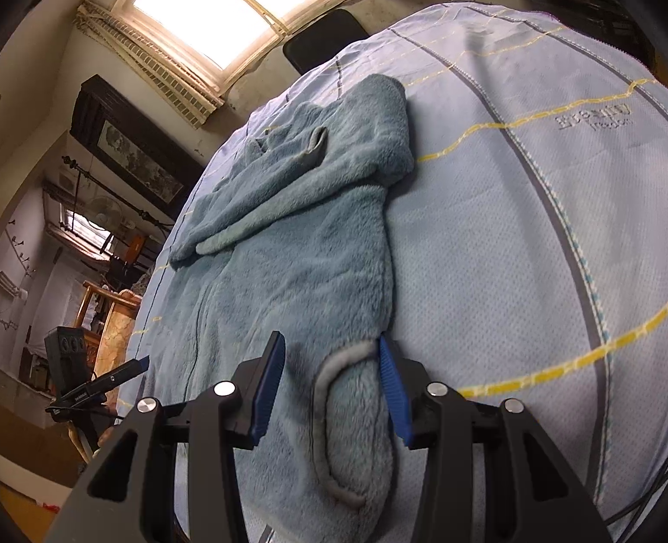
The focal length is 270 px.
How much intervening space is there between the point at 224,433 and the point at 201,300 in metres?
0.212

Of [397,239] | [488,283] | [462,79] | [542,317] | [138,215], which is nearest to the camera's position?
[542,317]

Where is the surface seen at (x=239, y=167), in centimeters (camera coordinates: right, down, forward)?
(-15.3, -16.9, 39.0)

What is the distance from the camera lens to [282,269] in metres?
0.176

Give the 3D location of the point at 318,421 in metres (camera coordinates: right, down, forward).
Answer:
(-0.007, 0.066, 0.105)

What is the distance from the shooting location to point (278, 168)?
22.5 cm

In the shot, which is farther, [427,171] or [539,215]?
[427,171]

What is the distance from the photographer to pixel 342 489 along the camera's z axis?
85mm

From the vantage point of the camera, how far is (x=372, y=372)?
108 mm

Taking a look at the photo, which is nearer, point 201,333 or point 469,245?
point 469,245

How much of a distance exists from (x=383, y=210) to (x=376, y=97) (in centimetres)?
11.0

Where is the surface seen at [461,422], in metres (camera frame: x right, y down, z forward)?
(0.037, 0.043, 0.061)

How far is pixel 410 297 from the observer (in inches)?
5.20

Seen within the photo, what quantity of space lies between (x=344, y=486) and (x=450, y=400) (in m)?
0.063

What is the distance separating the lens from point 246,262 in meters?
0.220

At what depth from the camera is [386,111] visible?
180 mm

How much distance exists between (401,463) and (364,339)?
6.1cm

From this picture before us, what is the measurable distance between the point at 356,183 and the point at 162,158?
1.933 m

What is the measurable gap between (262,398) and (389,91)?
0.241 meters

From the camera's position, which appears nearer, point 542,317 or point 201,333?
point 542,317

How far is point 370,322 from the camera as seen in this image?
0.121m

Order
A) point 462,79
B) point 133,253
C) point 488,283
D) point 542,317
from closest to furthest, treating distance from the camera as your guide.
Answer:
point 542,317
point 488,283
point 462,79
point 133,253

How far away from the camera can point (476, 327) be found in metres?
0.104
